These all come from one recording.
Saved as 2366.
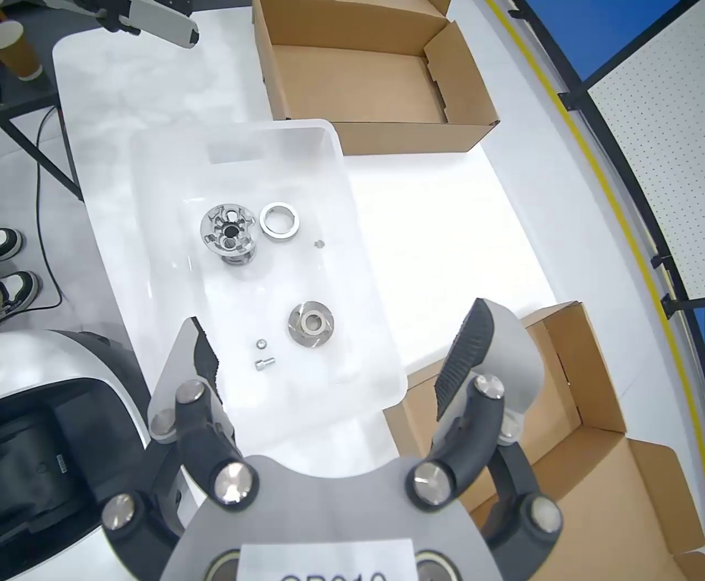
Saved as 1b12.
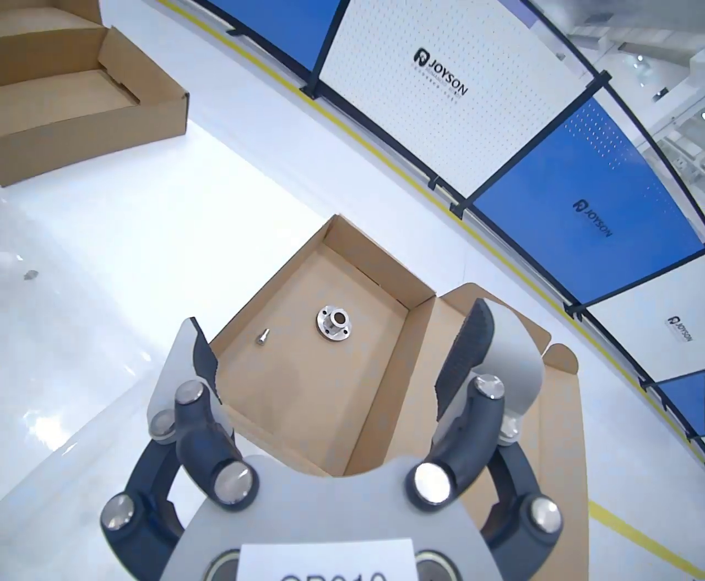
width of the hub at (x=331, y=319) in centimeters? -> ~5 cm
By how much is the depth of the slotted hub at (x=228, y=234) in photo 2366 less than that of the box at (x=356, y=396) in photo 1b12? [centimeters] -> 7 cm
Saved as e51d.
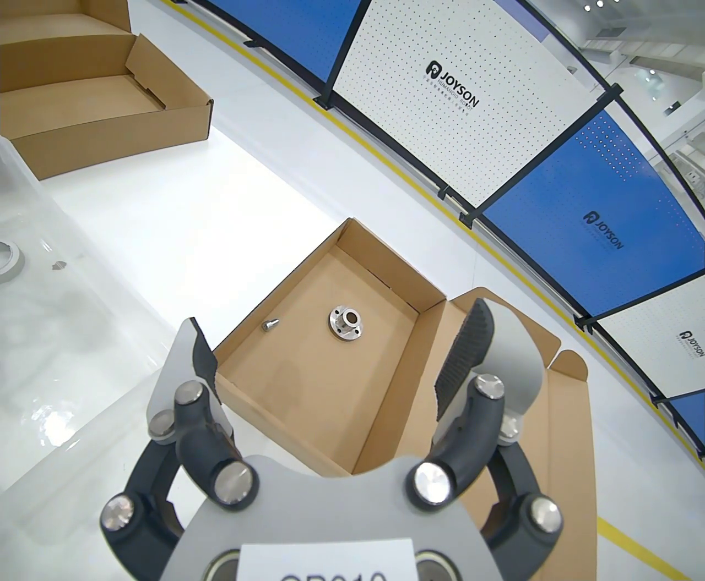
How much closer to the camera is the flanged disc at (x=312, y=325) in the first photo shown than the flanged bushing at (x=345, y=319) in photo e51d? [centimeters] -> 5 cm
